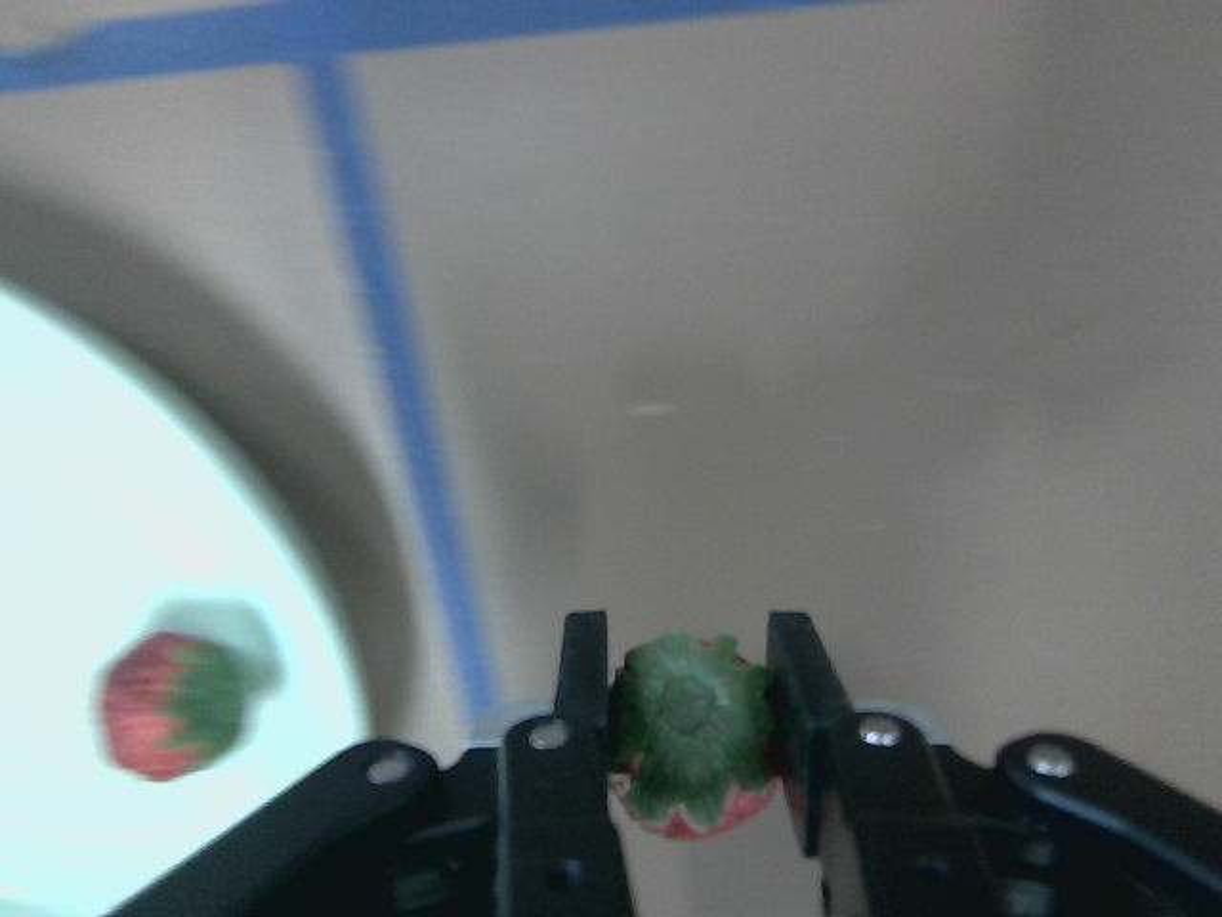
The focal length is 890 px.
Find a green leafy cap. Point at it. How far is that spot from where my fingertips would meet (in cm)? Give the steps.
Where the fingertips would meet: pixel (690, 672), depth ~ 15.9 cm
Green leafy cap: pixel (692, 736), depth ~ 13.0 cm
Forward = object depth - fingertip depth = 13.0 - 15.9 = -2.9 cm
Right of the fingertips ~ -0.2 cm
Down from the fingertips ~ 0.2 cm
Total distance = sqrt(forward**2 + right**2 + down**2) = sqrt((-2.9)**2 + (-0.2)**2 + 0.2**2) = 2.9 cm
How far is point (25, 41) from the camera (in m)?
0.159
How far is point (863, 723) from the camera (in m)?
0.115
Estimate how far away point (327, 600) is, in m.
0.198
